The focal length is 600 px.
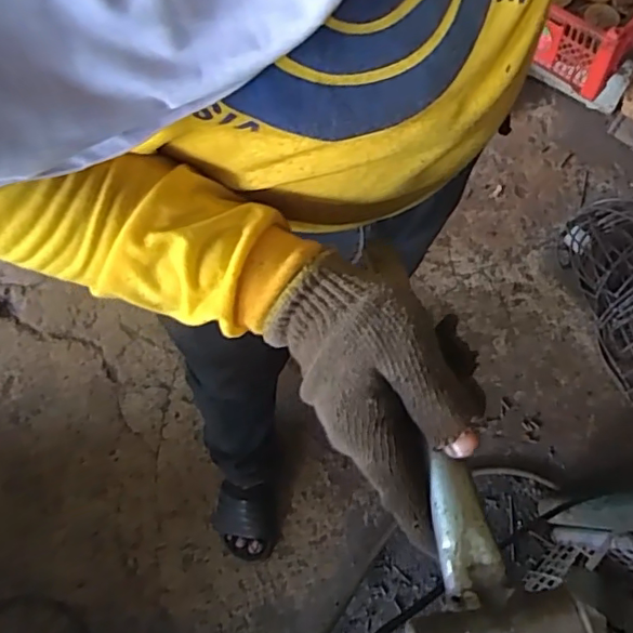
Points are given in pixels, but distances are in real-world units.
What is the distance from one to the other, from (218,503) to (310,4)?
39.56 inches

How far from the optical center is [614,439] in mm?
1108

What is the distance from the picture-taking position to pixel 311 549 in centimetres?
109.2

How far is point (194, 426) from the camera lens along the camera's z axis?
118.6 cm

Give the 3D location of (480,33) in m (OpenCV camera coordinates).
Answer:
(0.073, -0.125, 0.269)

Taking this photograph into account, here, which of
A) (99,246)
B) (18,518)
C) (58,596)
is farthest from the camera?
(18,518)

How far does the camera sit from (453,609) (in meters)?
0.24

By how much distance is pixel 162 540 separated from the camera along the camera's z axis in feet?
3.64

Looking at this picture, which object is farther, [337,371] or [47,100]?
[337,371]

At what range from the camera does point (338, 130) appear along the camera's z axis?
279mm

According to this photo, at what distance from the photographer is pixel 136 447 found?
1.19 meters

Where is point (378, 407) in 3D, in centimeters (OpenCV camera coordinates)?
(2.9, 4.3, 28.2)

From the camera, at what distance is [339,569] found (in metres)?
1.07

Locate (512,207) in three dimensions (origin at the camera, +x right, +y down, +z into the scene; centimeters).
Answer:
(42.1, -23.3, 128.5)

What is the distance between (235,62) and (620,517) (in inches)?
29.29

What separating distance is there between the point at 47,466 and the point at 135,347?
0.910 ft

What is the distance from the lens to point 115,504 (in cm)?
113.1

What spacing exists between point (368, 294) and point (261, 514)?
86.8 cm

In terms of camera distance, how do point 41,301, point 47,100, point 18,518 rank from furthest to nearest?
1. point 41,301
2. point 18,518
3. point 47,100

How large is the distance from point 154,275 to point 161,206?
36mm

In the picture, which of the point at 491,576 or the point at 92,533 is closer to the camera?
the point at 491,576

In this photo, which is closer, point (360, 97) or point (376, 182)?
point (360, 97)

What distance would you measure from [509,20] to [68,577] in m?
1.13
